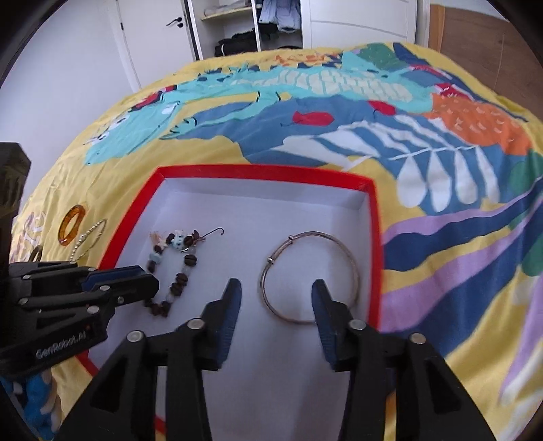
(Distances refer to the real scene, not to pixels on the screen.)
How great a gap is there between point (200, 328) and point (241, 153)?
203 millimetres

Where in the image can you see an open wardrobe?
[257,26]

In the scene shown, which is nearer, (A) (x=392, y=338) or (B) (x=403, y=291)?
(A) (x=392, y=338)

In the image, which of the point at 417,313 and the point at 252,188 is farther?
the point at 252,188

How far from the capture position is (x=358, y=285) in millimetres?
137

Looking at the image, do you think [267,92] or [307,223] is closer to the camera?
[307,223]

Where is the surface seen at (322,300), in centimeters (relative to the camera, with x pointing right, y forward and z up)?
(2.2, 9.3, -3.2)

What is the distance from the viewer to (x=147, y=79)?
1420 mm

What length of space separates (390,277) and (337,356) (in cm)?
9.7

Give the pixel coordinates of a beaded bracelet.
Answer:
(183, 263)

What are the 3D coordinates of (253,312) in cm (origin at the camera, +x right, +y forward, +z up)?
(-1.6, 13.9, -5.7)

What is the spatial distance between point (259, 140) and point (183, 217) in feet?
0.435

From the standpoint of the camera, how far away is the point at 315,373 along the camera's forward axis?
11.2cm

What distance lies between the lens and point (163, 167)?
0.182 metres

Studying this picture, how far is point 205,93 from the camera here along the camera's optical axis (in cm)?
41.0

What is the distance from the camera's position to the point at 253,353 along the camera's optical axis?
4.85 inches

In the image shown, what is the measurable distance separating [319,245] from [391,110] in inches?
12.14

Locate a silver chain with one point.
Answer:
(90,237)

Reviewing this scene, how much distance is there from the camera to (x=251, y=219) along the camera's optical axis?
18.0cm

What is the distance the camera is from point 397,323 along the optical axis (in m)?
0.112

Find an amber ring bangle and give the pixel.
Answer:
[71,229]

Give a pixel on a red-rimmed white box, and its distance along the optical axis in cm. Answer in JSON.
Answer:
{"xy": [372, 237], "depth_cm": 13.0}

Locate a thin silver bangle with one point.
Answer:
[339, 244]
